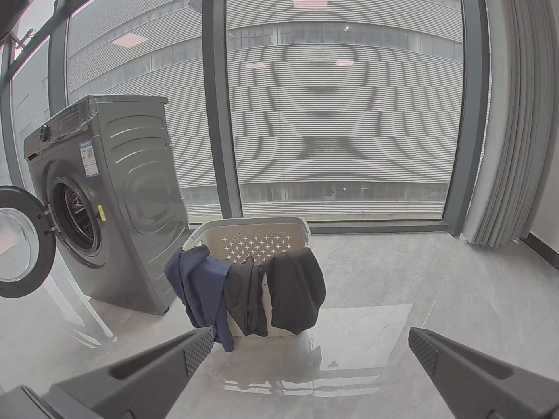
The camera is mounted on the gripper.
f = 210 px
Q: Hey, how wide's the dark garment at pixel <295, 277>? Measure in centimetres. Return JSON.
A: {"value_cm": 15.0}
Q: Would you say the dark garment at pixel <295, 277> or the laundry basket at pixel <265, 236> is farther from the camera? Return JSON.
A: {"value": "laundry basket"}
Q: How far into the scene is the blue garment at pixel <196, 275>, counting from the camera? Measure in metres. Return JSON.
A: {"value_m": 0.492}
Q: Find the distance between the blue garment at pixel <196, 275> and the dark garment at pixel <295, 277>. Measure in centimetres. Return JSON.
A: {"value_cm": 25.6}
